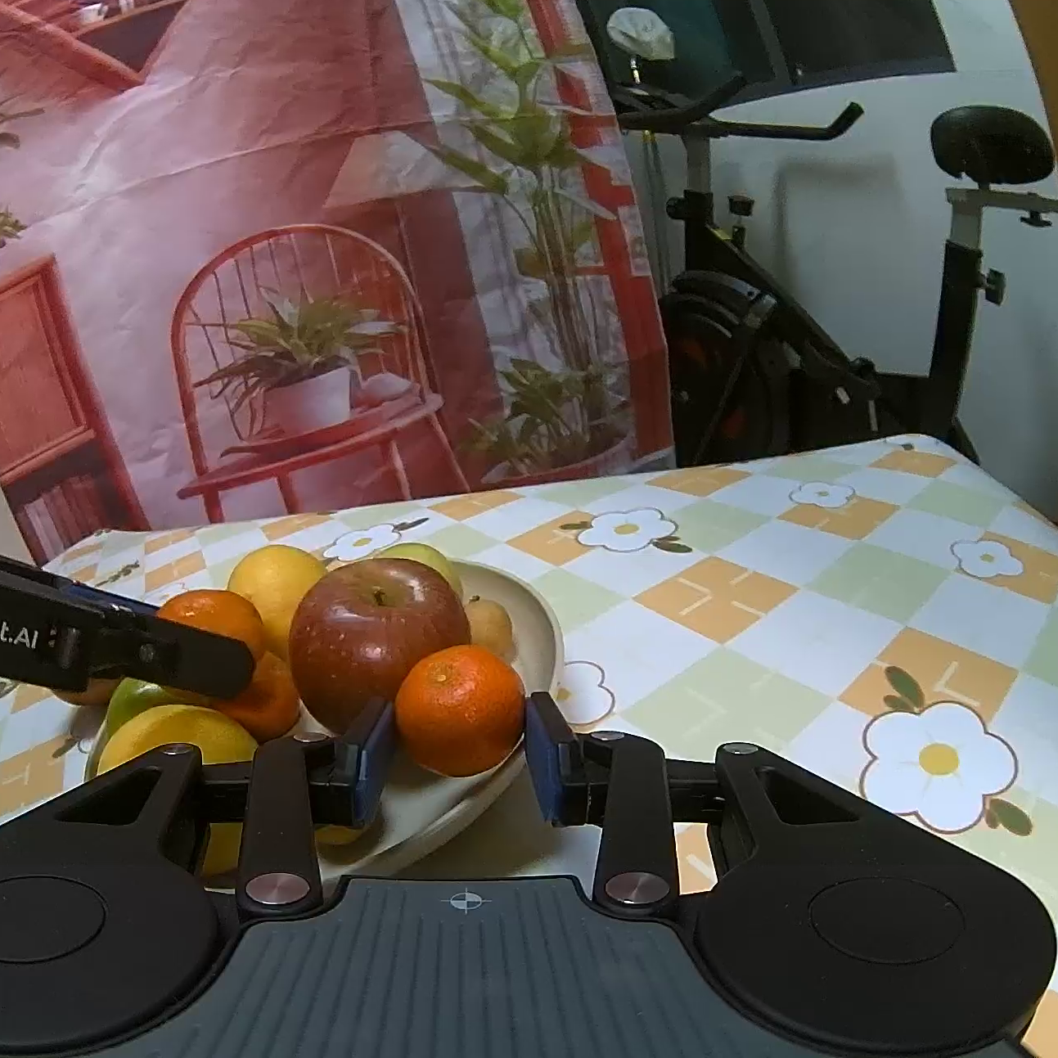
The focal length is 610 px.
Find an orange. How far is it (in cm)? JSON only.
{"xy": [461, 697], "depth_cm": 13.7}
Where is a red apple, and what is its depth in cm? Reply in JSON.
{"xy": [371, 616], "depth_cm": 19.3}
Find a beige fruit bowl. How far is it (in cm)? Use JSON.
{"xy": [429, 797], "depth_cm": 18.8}
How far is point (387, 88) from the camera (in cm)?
78.0
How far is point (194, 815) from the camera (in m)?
0.079
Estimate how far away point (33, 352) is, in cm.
70.7
